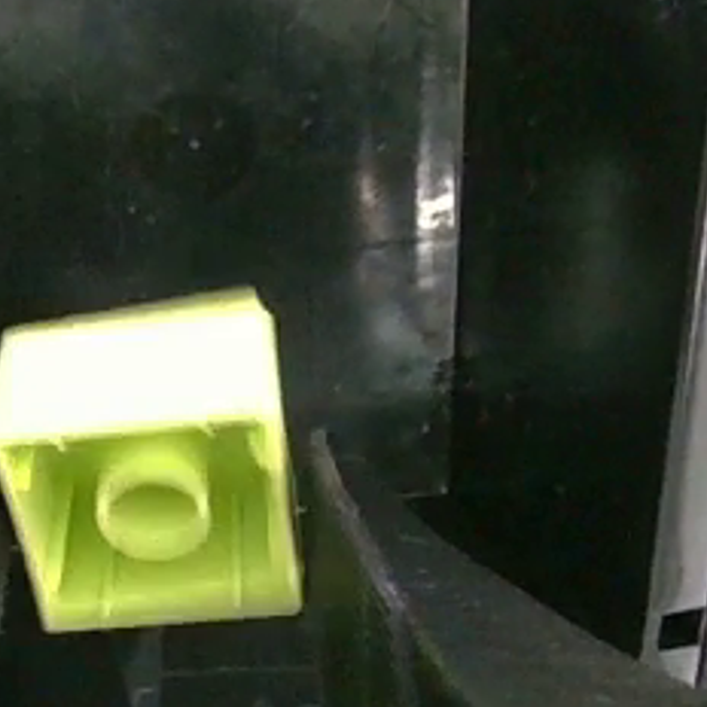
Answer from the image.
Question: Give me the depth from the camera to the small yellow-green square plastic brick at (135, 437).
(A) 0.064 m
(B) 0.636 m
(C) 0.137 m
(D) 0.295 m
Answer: C

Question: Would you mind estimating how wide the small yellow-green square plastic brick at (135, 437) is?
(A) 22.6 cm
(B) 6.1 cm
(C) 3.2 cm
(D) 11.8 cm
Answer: C

